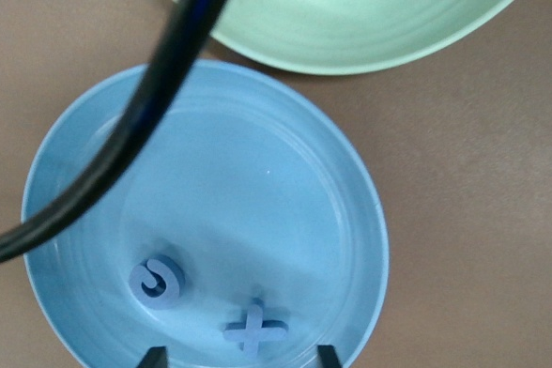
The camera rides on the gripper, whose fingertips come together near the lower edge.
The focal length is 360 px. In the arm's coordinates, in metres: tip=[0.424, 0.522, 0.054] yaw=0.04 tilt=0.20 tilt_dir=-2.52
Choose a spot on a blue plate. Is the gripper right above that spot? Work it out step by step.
Blue plate: pixel (248, 188)
Spot straight below the gripper: (261, 306)
Gap right in the image ≈ -0.007 m
Gap up in the image ≈ 0.070 m
Image right, in the arm's axes = (cos(yaw), sin(yaw)) = (cos(0.04), sin(0.04)) = (0.999, 0.040)
Image up, in the arm's axes = (-sin(yaw), cos(yaw)) = (-0.040, 0.999)
Move = gap right · image right + gap up · image up = -0.007 · (0.999, 0.040) + 0.070 · (-0.040, 0.999) = (-0.010, 0.070) m
New position = tip + move = (0.424, 0.522) + (-0.010, 0.070) = (0.414, 0.592) m
Length of the move = √((-0.010)² + 0.070²) = 0.071 m
Lined up (within 0.02 m)? 0.071 ≥ 0.02, so no
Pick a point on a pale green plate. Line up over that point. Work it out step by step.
Pale green plate: pixel (308, 37)
Spot straight below the gripper: (261, 306)
Gap right in the image ≈ 0.026 m
Gap up in the image ≈ 0.146 m
Image right, in the arm's axes = (cos(yaw), sin(yaw)) = (cos(0.04), sin(0.04)) = (0.999, 0.040)
Image up, in the arm's axes = (-sin(yaw), cos(yaw)) = (-0.040, 0.999)
Move = gap right · image right + gap up · image up = 0.026 · (0.999, 0.040) + 0.146 · (-0.040, 0.999) = (0.020, 0.147) m
New position = tip + move = (0.424, 0.522) + (0.020, 0.147) = (0.444, 0.669) m
Length of the move = √(0.020² + 0.147²) = 0.148 m
Already lined up (within 0.02 m)? 0.148 ≥ 0.02, so no
